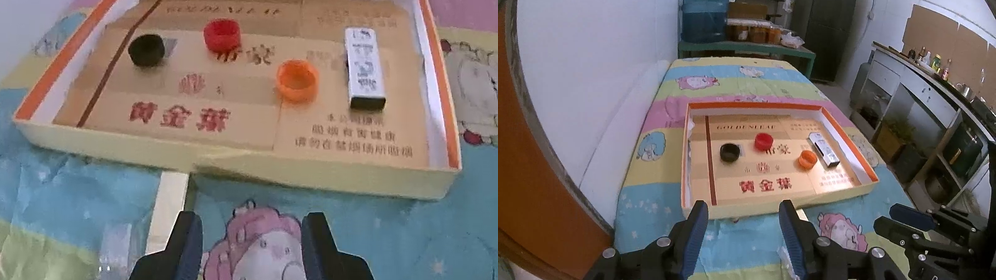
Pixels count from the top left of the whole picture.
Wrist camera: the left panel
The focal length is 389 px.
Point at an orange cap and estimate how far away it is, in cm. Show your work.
Location: (297, 82)
Opposite edges: (275, 83), (318, 83)
Size in the image = 318 - 275 = 43 px
Actual size ≈ 3.1 cm
Distance from the camera = focal length · actual size / size in the image = 389 · 3.1 / 43 = 28.0 cm
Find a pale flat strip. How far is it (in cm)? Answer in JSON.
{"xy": [168, 201], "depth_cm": 21.2}
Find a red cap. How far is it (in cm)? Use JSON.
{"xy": [222, 36], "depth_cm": 30.6}
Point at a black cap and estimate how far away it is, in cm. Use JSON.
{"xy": [146, 51], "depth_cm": 30.4}
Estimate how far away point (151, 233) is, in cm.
20.0
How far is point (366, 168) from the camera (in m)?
0.201
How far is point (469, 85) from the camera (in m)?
0.274
